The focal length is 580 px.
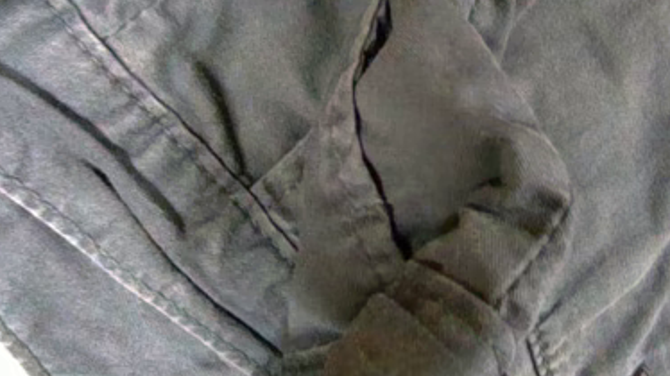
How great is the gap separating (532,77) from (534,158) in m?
0.02

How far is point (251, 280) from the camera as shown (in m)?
0.13

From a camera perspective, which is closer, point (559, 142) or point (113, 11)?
point (113, 11)

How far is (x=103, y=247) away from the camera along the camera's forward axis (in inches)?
4.77

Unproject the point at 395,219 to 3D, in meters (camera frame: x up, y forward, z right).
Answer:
(-0.006, 0.119, 0.013)

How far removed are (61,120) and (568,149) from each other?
0.11 meters

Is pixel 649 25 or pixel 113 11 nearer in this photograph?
pixel 113 11

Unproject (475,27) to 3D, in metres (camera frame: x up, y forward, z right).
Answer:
(0.035, 0.124, 0.031)

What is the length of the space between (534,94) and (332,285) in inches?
2.54

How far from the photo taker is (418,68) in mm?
120

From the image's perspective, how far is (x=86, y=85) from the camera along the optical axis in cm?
11.6

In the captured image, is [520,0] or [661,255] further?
[661,255]

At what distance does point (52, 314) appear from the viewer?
124mm

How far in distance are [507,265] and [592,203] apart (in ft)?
0.16

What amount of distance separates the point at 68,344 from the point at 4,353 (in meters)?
0.01

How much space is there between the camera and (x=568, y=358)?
14.6cm

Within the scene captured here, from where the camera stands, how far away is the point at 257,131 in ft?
0.40

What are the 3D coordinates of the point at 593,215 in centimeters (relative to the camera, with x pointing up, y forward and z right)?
(-0.7, 14.0, 6.6)

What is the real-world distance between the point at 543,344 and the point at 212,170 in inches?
3.54

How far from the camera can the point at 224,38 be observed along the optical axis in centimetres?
11.8

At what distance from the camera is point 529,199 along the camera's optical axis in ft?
0.38
